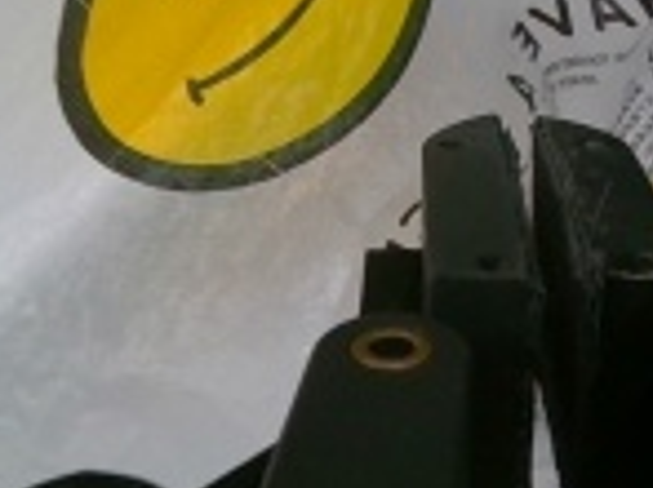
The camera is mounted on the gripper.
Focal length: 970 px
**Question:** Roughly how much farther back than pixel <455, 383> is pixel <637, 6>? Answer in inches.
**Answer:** 8.9 in

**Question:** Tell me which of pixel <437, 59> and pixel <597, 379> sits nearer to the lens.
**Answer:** pixel <597, 379>

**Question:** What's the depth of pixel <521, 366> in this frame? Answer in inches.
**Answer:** 3.3 in

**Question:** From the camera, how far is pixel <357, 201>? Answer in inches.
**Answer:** 10.3 in

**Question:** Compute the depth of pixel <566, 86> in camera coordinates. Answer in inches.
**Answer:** 11.5 in

